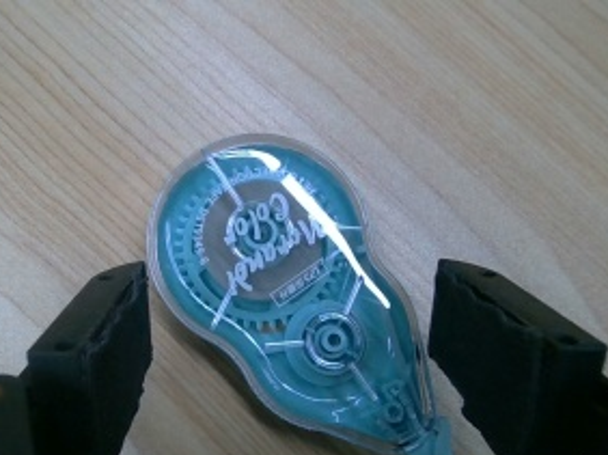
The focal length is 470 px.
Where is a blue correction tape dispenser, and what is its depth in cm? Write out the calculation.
Location: (272, 283)
Edge pixels: (209, 147), (358, 446)
Span in pixels = √((358 - 209)² + (446 - 147)²) = 334 px
Physical span ≈ 7.7 cm
Depth = focal length × physical span / span in pixels = 470 × 7.7 / 334 = 10.8 cm
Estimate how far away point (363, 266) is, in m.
0.11
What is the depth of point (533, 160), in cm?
12.7
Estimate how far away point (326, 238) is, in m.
0.11
